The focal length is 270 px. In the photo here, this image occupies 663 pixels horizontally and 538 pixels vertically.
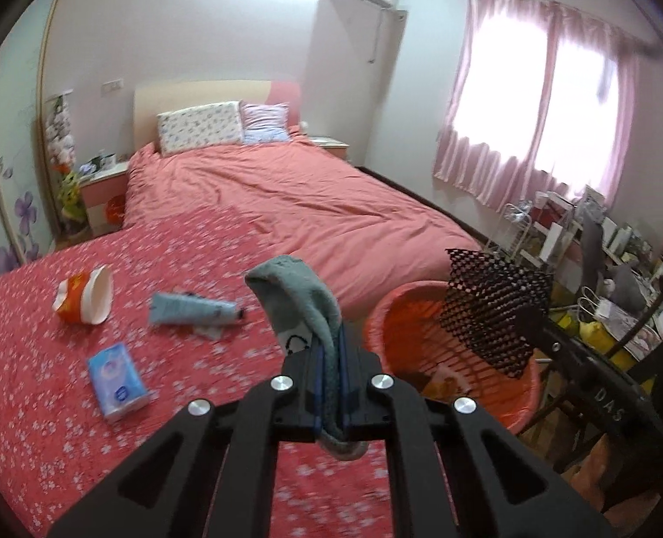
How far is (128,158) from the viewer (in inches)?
58.64

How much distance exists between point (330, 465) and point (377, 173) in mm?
3204

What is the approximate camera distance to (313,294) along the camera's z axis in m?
0.114

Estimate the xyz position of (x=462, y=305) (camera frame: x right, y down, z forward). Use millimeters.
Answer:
(99, 28, 184)

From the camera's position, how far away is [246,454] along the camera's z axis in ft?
0.162

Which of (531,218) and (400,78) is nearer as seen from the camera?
(531,218)

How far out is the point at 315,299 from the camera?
114 mm

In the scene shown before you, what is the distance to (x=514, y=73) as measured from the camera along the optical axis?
1367 mm

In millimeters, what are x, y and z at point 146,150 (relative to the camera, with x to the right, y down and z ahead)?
(-1293, -829, 1390)

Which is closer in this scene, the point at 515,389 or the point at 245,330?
the point at 245,330

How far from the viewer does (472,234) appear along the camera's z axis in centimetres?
230.7

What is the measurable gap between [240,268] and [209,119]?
1.847m

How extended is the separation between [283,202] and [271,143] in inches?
41.15

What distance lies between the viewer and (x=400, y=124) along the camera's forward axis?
2556mm

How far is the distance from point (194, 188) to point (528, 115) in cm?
243.3

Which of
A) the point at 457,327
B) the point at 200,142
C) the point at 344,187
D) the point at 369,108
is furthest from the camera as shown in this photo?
the point at 369,108

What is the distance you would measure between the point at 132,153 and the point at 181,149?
513 millimetres

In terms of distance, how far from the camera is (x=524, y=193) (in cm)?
167.2

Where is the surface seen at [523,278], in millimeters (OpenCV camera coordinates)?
(123, 6, 139)

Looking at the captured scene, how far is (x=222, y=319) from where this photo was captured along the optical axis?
26.2 centimetres

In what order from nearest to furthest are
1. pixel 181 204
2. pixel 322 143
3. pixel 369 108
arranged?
pixel 181 204 < pixel 322 143 < pixel 369 108

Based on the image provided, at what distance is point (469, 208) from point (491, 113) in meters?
0.946
